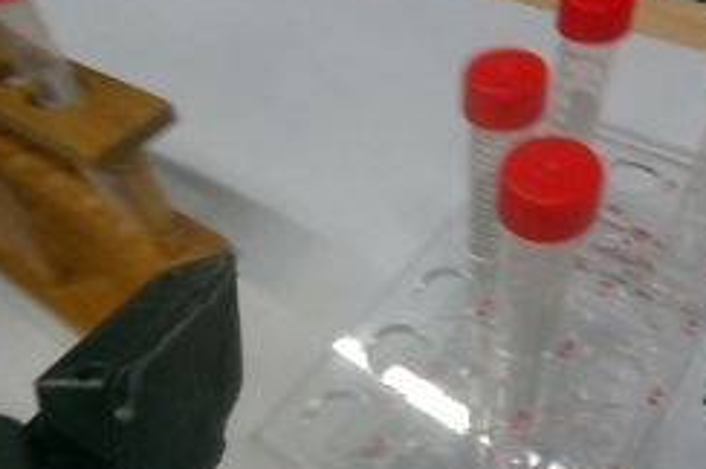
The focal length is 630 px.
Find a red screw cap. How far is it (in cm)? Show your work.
Pixel: (504, 73)
Edge pixels: (464, 89), (545, 89)
Size in the image = 545 - 464 = 81 px
Physical size: about 1.9 cm
Distance from the camera = focal length * physical size / size in the image = 630 * 1.9 / 81 = 14.8 cm
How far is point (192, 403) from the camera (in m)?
0.076
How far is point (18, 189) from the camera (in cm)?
31.0
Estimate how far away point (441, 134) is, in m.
0.337
